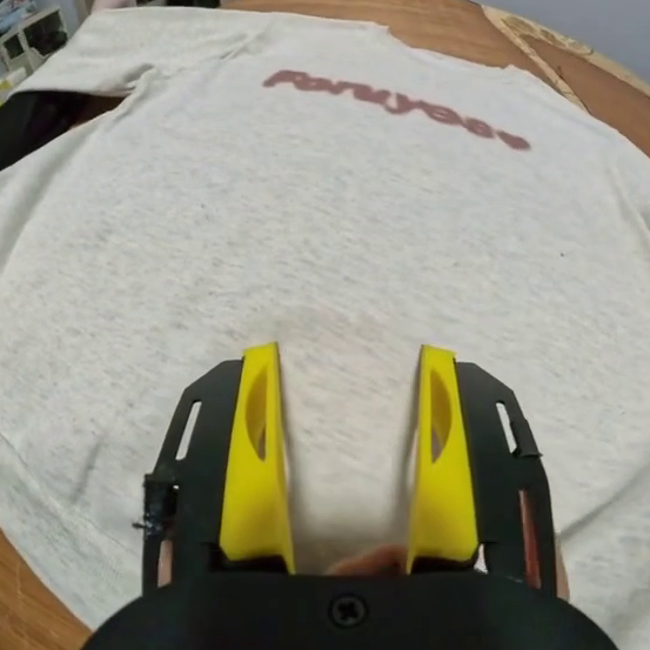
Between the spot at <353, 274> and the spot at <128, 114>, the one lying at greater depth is the spot at <128, 114>.
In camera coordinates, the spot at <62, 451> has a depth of 16 cm.
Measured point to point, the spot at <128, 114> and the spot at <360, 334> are 45 cm apart.
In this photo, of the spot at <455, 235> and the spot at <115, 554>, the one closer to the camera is the spot at <115, 554>.
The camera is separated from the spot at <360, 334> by 21 cm.
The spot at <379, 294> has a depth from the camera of 22 cm.
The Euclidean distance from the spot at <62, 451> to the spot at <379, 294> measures 24 cm.
